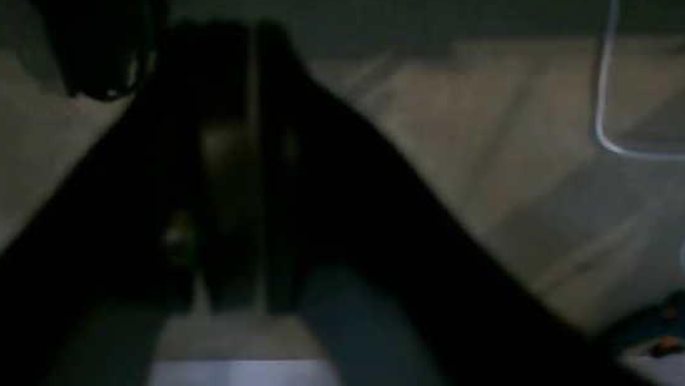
**Question:** What's the distance to the point at x=555, y=117 from the camera position? Use metres. Digits only.
**Answer:** 0.797

**Question:** Out of the point at x=620, y=278 and the point at x=669, y=34, which is closer in?
**Answer:** point at x=669, y=34

**Question:** Find the depth of the point at x=594, y=78. Use metres. Digits only.
**Answer:** 0.767

